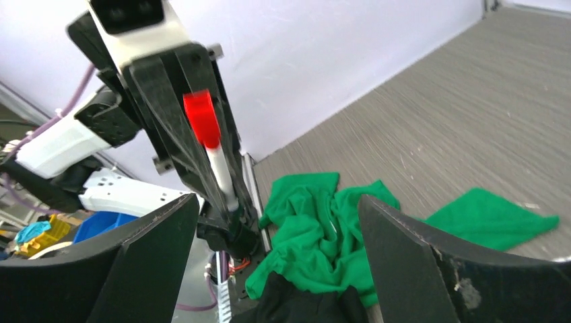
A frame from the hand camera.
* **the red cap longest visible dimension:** 0.031 metres
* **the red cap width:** 0.013 metres
